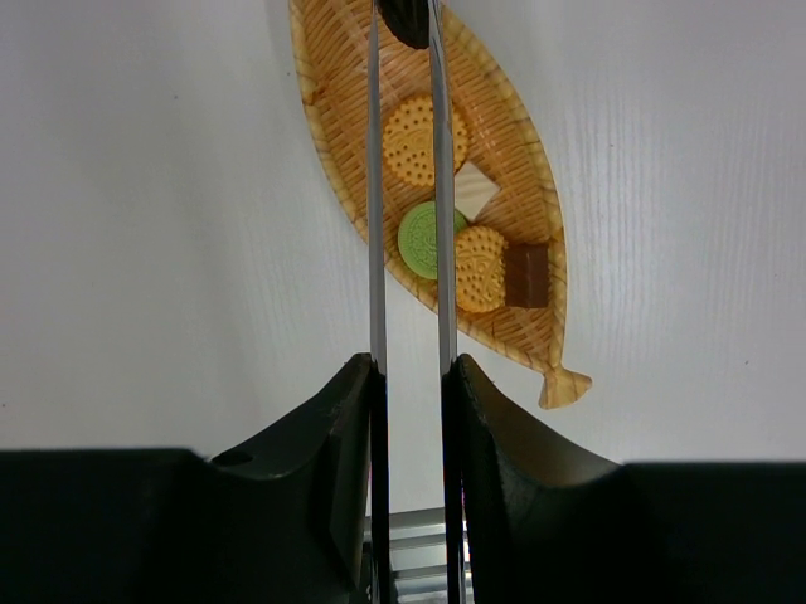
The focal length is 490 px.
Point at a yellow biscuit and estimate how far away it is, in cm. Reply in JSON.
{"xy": [480, 244], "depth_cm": 27.5}
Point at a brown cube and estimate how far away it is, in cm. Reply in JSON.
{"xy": [524, 261], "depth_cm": 27.4}
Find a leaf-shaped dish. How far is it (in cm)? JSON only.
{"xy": [329, 28], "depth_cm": 23.8}
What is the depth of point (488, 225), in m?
0.294
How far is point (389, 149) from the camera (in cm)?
27.0
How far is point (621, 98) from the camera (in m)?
0.278
